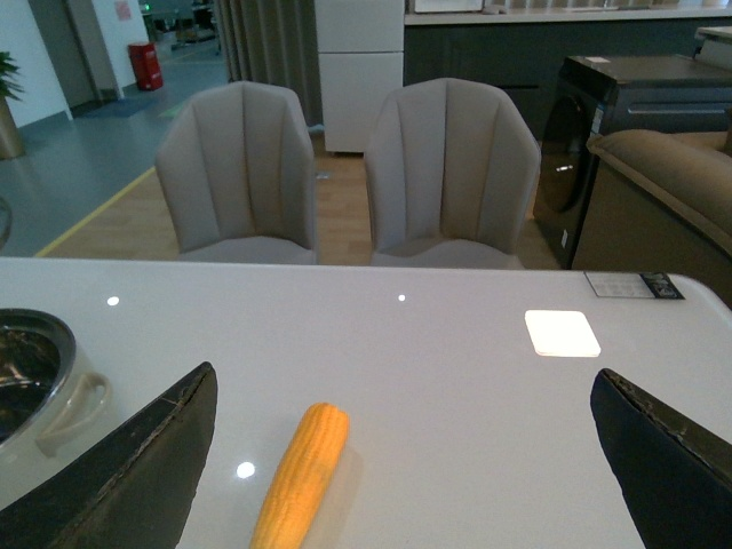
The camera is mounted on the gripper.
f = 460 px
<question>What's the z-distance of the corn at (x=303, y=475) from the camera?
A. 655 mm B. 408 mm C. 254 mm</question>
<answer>B.</answer>
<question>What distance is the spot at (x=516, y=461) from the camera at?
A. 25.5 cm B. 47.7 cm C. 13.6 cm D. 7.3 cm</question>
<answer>B.</answer>
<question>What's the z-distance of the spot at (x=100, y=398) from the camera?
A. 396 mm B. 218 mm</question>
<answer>A.</answer>
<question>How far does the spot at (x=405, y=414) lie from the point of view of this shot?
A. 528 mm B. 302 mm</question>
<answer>A.</answer>
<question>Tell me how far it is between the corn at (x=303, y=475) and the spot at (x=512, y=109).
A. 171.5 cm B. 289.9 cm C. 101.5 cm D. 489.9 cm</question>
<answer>C.</answer>
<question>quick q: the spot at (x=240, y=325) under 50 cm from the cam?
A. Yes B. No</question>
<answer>B.</answer>
